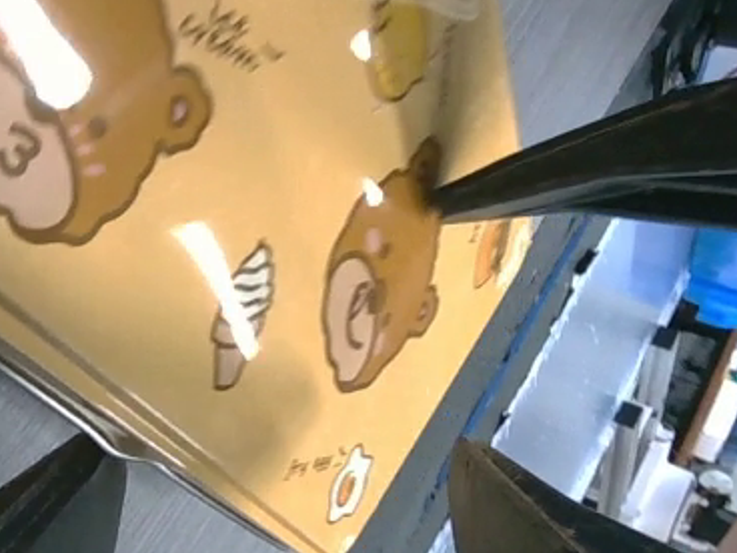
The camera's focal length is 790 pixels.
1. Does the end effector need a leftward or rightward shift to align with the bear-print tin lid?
Left.
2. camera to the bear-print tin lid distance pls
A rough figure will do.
About 9 cm.
